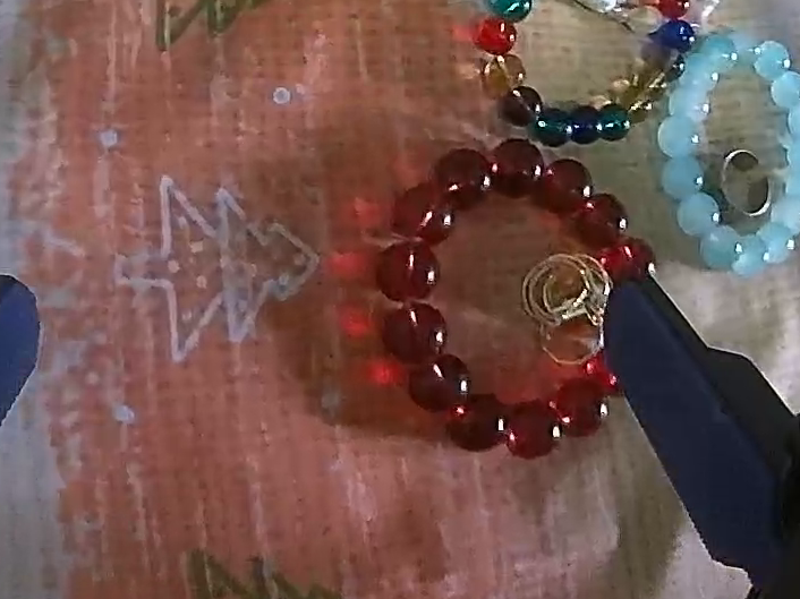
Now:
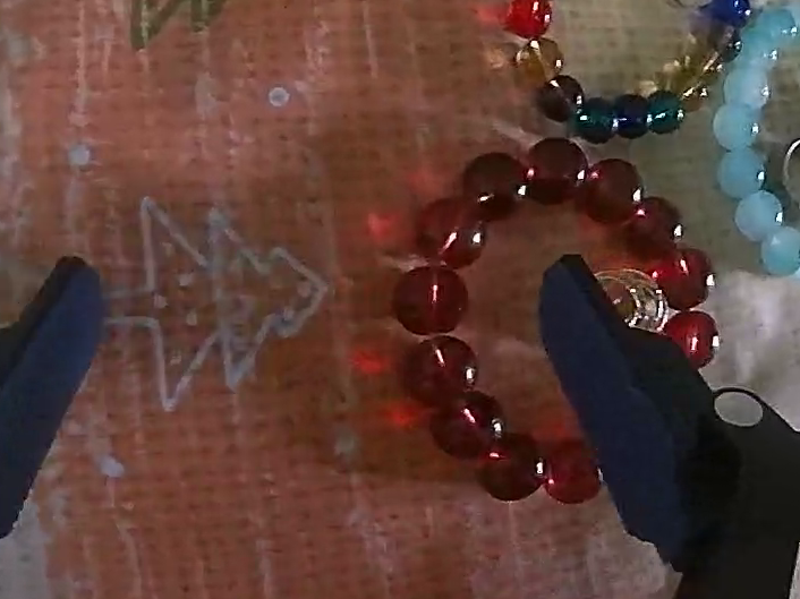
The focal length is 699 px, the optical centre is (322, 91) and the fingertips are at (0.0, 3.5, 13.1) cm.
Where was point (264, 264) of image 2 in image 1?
[265, 237]
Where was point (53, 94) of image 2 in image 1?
[87, 85]
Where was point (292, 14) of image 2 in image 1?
[295, 26]
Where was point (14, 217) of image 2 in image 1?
[48, 189]
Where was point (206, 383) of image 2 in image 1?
[212, 339]
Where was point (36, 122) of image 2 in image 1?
[71, 109]
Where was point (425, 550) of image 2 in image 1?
[400, 499]
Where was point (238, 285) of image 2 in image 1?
[242, 254]
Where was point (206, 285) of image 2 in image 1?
[215, 253]
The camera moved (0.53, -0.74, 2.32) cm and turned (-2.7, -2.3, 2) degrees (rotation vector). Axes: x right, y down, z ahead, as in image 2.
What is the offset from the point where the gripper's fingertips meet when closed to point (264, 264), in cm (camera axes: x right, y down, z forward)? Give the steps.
In image 1: (265, 237)
Lens distortion: small
With the camera's turn undone = (265, 237) rotated by (2.7, 2.3, -2) degrees = (298, 204)
Shift in y = 204 - 264 = -60 px
Pixels from centre = 204 - 91 = 113 px
Depth = (focal length * move down - pixels from centre * move ahead) / shift = (699 * (-0.74) - 113 * 2.32) / (-60) = (-517.26 - 262.16) / (-60) = -779.42 / (-60) = 13.0 cm
Right of the camera = (x - centre x) * depth / focal length = (264 - 322) * 13.0 / 699 = -1.1 cm
Down from the camera = (y - centre y) * depth / focal length = (264 - 91) * 13.0 / 699 = 3.2 cm
From the fingertips = (right, down, depth) - fingertips = (-1.1, 3.2, 13.0) - (0.0, 3.5, 13.1) = (-1.1, -0.3, -0.1) cm
Is that point where the fingertips would close? yes
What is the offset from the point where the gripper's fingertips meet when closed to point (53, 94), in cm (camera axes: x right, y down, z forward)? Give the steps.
In image 1: (87, 85)
Lens distortion: small
With the camera's turn undone = (87, 85) rotated by (2.7, 2.3, -2) degrees = (117, 60)
Shift in x = 117 - 53 = 64 px
Pixels from centre = 117 - 322 = -205 px
Depth = (focal length * move right - pixels from centre * move ahead) / shift = (699 * 0.53 - (-205) * 2.32) / 64 = (370.47 - (-475.6)) / 64 = 846.07 / 64 = 13.2 cm
Right of the camera ≈ -5.3 cm
Down from the camera ≈ 0.1 cm
From the fingertips = (right, down, depth) - fingertips = (-5.3, 0.1, 13.2) - (0.0, 3.5, 13.1) = (-5.3, -3.4, 0.1) cm
Is that point where the fingertips would close? no
